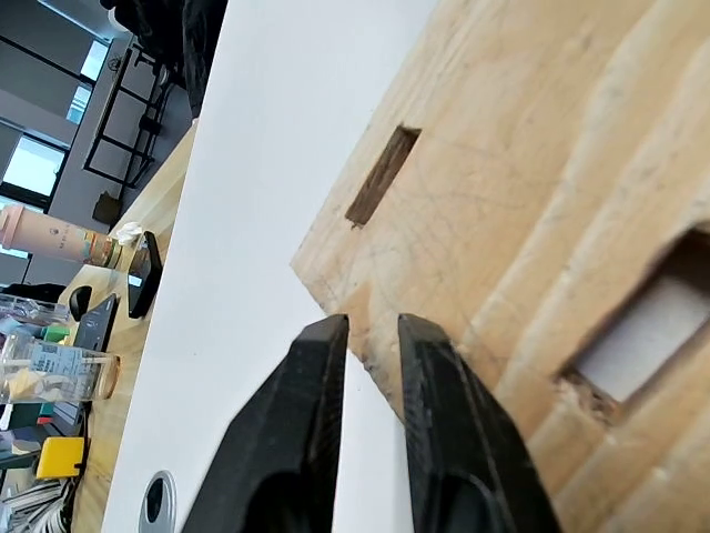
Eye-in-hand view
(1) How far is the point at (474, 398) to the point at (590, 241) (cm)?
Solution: Somewhere around 4.3 centimeters.
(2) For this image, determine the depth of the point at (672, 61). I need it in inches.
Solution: Its depth is about 2.7 inches.
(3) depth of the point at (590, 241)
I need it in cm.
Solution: It's about 7.2 centimeters away.
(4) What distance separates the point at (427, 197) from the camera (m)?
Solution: Estimated at 0.108 meters.
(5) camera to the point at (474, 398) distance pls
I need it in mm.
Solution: Looks like 61 millimeters.
